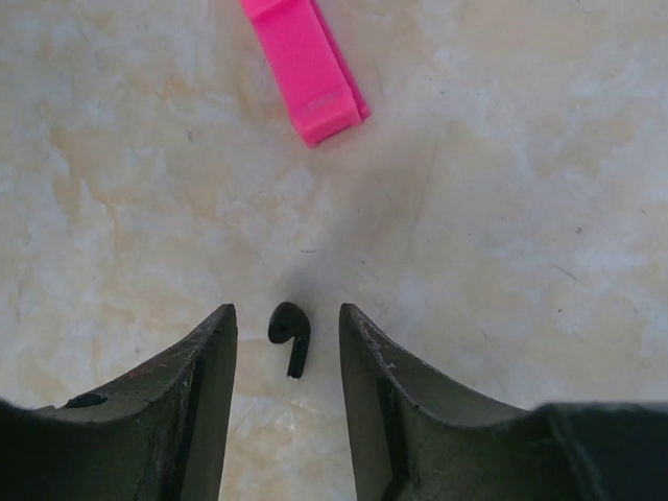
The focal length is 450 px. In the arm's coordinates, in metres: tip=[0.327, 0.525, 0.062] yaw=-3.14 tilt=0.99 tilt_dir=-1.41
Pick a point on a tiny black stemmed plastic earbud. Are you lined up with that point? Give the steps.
Tiny black stemmed plastic earbud: at (288, 323)
Going straight down, the gripper lands at: (311, 312)
Error right in the image ≈ -0.008 m
Error up in the image ≈ -0.004 m
Image right, in the arm's axes = (cos(yaw), sin(yaw)) = (cos(-3.14), sin(-3.14)) = (-1.000, -0.002)
Image up, in the arm's axes = (-sin(yaw), cos(yaw)) = (0.002, -1.000)
Move = error right * image right + error up * image up = -0.008 * (-1.000, -0.002) + (-0.004) * (0.002, -1.000) = (0.008, 0.004) m
New position = tip + move = (0.327, 0.525) + (0.008, 0.004) = (0.335, 0.529) m
Length of the move = sqrt(0.008^2 + 0.004^2) = 0.009 m
Lined up (within 0.02 m)? 0.009 < 0.02, so yes
